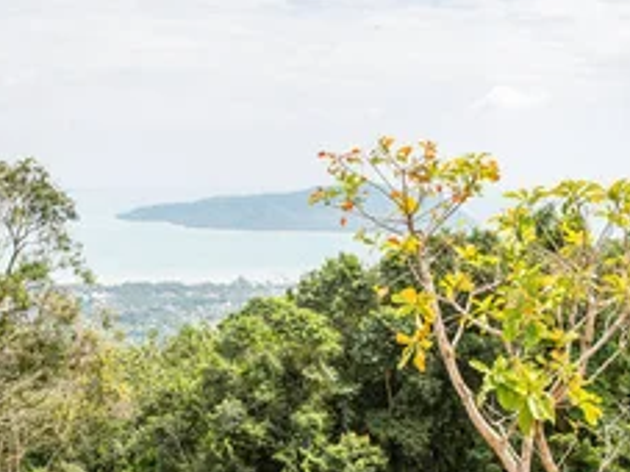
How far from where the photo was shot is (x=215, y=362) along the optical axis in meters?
15.2

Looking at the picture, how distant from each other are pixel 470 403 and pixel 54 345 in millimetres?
9121

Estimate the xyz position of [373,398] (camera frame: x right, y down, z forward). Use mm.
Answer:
(997, 2894, 15732)

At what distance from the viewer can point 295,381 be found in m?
14.9

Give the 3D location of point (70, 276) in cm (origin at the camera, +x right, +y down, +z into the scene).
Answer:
(-347, 58, 1235)

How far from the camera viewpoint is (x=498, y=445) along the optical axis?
11.0 feet

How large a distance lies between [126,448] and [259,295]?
3781 mm

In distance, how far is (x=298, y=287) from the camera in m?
17.7

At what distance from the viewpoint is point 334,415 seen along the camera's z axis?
15247 mm

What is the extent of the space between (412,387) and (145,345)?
9844 millimetres

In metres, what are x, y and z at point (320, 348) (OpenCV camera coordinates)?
(0.06, 1.87, 14.59)

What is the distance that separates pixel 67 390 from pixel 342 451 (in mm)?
4451

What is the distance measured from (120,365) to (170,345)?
7893 mm

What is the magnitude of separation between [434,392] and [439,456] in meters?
1.29

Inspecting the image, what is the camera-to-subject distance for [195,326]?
2295cm

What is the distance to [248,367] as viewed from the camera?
15.0 m

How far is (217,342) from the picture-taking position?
16.0m

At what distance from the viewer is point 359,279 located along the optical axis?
54.0ft
